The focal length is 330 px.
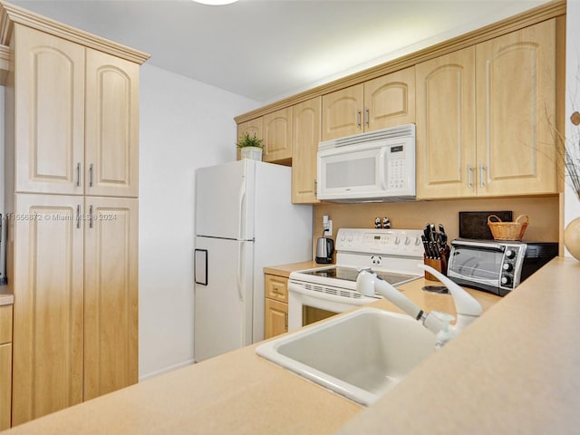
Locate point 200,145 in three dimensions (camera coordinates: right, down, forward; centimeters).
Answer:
(-84, -68, 308)

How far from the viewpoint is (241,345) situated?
8.10ft

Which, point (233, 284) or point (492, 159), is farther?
point (233, 284)

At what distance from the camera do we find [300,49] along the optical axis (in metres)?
2.46

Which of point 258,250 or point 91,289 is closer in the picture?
point 91,289

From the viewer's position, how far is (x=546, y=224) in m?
1.91

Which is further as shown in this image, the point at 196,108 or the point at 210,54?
the point at 196,108

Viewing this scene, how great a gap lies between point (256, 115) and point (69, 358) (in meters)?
2.40

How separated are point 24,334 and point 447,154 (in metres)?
2.55

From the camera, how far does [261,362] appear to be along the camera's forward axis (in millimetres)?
831

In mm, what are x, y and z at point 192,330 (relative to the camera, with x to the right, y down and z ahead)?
(-893, 1034, 3004)

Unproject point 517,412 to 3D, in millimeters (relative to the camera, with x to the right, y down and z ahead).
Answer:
(153, 131, 220)

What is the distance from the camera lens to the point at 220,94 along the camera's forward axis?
10.6 feet

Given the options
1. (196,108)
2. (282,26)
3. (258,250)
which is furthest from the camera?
(196,108)

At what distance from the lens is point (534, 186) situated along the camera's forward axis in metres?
1.69

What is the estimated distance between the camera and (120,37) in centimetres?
233

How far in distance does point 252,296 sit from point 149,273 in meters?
0.92

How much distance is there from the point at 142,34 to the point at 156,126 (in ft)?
2.34

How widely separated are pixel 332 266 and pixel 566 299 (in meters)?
2.12

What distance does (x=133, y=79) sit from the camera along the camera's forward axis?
2.11 meters

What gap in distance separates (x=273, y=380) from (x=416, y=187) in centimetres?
175

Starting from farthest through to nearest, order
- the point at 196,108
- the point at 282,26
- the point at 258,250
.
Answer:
the point at 196,108 > the point at 258,250 > the point at 282,26

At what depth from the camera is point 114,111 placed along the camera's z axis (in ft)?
6.63
